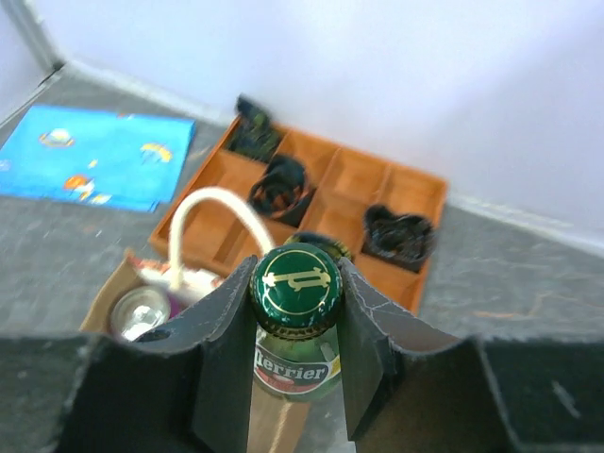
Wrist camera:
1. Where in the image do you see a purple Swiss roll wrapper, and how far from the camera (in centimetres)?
This photo doesn't show any purple Swiss roll wrapper.
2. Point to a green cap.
(295, 290)
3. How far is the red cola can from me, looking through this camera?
No red cola can in view, so I can't say.
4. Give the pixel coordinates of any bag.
(132, 274)
